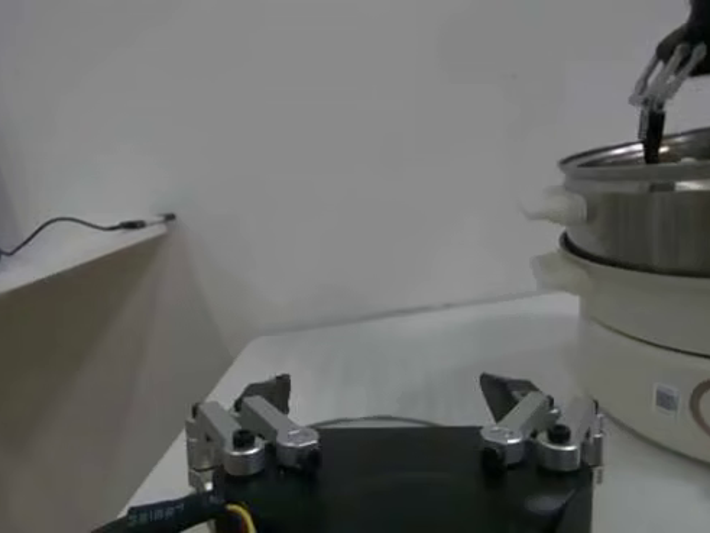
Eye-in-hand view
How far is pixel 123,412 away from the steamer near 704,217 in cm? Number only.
92.3
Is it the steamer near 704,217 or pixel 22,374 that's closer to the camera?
steamer near 704,217
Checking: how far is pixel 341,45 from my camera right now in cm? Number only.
68.8
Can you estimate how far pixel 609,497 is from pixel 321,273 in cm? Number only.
52.5
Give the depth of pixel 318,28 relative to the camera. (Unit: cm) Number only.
68.7
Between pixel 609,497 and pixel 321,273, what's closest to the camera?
pixel 609,497
